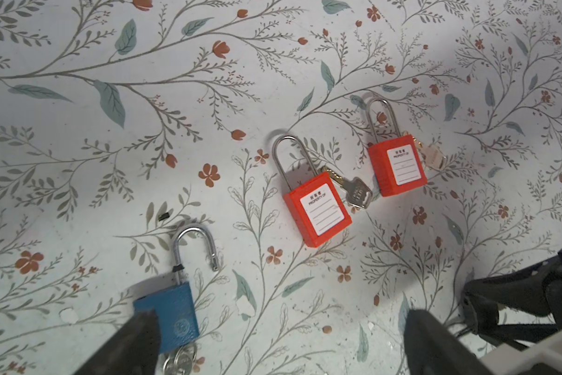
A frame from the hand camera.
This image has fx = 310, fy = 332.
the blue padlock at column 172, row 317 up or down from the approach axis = down
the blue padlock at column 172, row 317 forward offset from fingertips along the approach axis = 8.0 centimeters
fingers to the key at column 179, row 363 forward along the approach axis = 6.6 centimeters
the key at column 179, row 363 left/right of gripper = left
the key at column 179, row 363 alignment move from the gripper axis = left by 6.7 centimeters, down by 12.7 centimeters
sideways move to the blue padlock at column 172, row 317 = left by 7.1 centimeters
